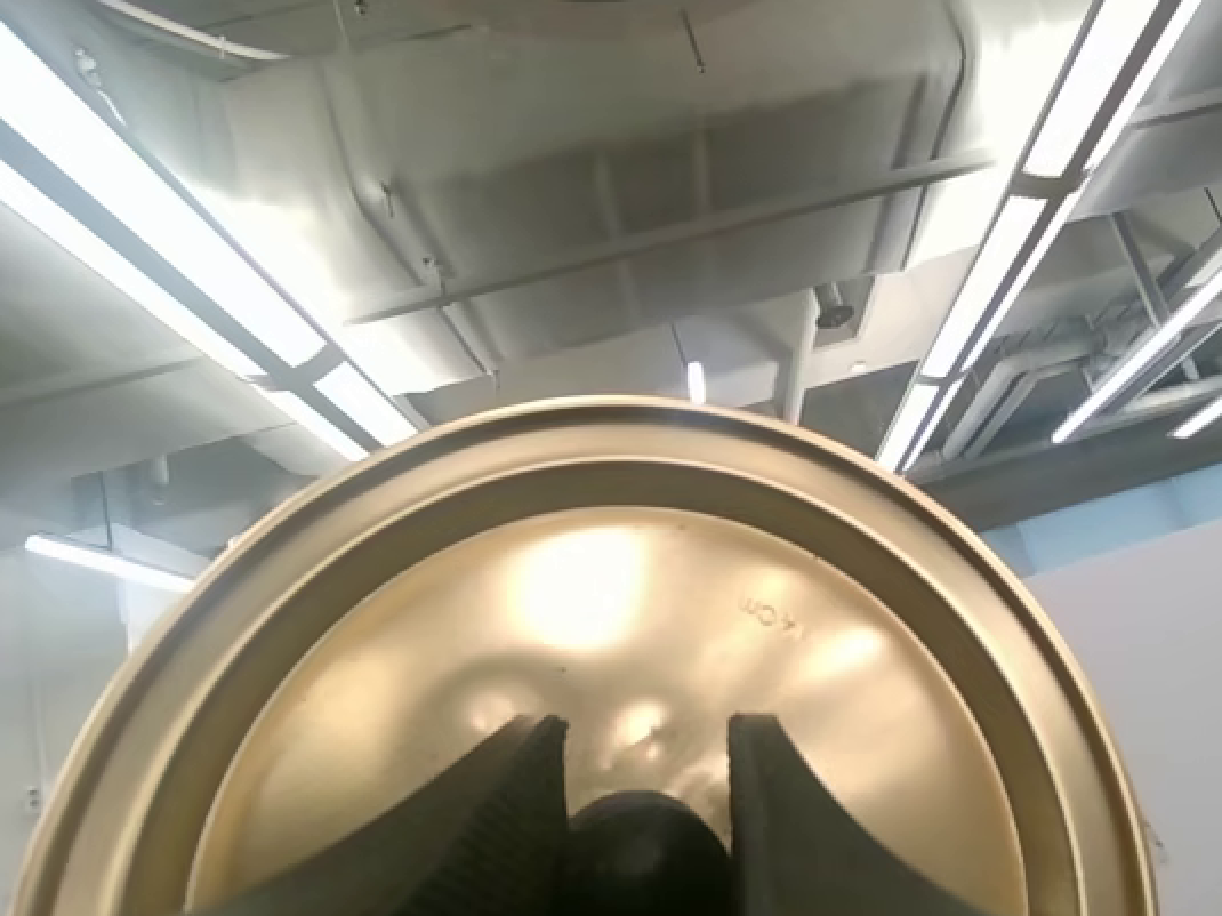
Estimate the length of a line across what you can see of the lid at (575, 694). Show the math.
Actual size ≈ 15.4 cm
Edges: (119, 672), (1100, 721)
Size in the image = √((1100 − 119)² + (721 − 672)²) = 982 px
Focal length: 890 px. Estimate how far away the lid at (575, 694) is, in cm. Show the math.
Depth = focal length × actual size / size in the image = 890 × 15.4 / 982 = 14.0 cm
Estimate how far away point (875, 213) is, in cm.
241.8
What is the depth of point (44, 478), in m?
2.556
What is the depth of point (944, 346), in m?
3.111
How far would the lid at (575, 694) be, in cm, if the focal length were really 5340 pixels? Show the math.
Depth = focal length × actual size / size in the image = 5340 × 15.4 / 982 = 83.7 cm
